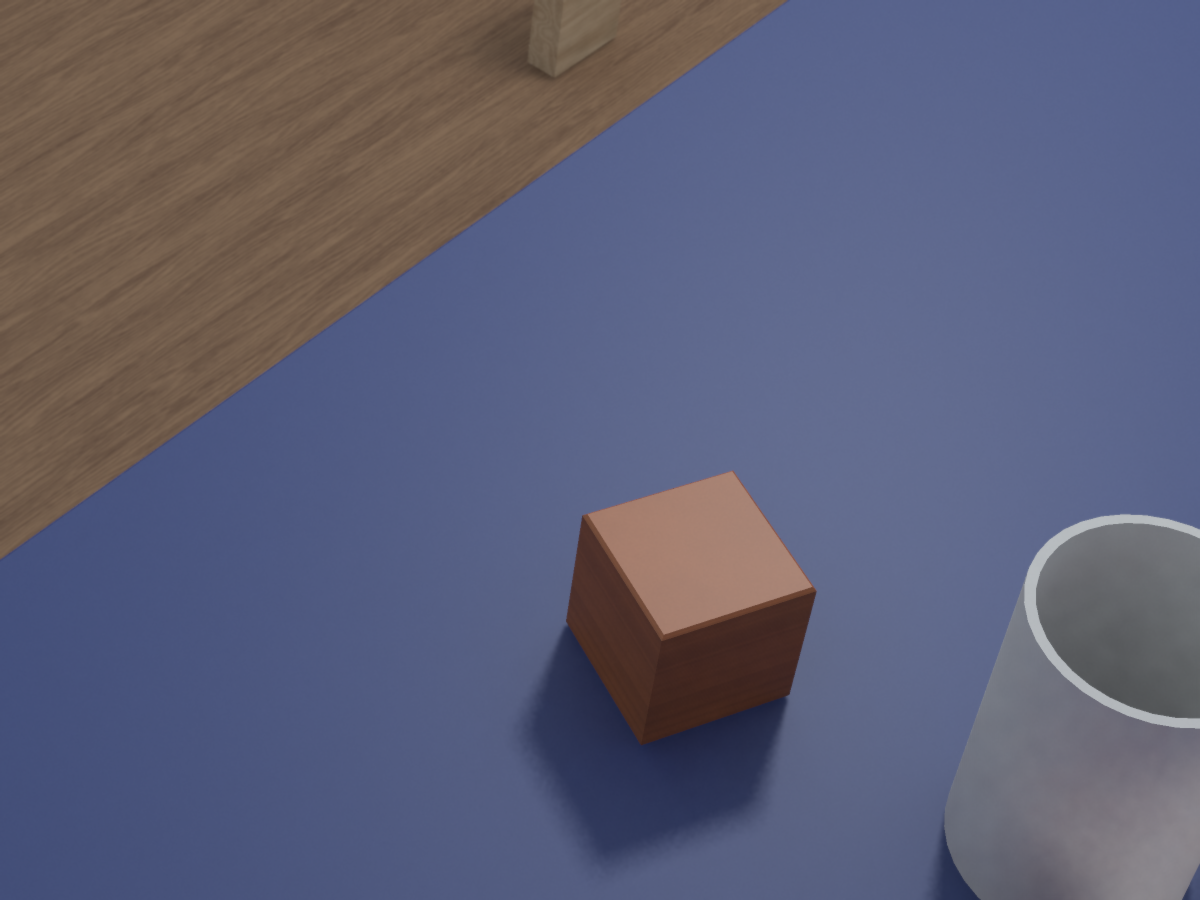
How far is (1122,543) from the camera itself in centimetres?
65.5

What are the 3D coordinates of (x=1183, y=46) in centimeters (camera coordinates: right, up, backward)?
(22.6, 15.7, -96.6)

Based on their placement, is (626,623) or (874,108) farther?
(874,108)

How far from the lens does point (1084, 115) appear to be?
92.9 centimetres

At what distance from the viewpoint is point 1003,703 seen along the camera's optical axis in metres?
0.642

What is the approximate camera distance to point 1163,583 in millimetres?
664

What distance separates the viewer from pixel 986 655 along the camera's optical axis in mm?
741

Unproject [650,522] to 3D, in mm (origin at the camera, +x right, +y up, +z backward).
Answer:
(14, -20, -697)

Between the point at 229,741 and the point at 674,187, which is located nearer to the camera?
the point at 229,741

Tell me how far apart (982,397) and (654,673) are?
7.62 inches

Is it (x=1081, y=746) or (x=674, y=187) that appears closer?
(x=1081, y=746)

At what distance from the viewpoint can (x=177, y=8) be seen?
7.715 feet

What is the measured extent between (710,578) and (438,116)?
1644mm

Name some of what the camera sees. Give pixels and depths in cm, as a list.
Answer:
- cube (688, 606): 67.7 cm

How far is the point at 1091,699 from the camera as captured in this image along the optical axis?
1.994 feet

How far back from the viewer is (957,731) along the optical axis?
0.720m

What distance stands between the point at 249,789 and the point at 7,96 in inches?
65.69

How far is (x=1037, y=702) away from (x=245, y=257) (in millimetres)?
1572
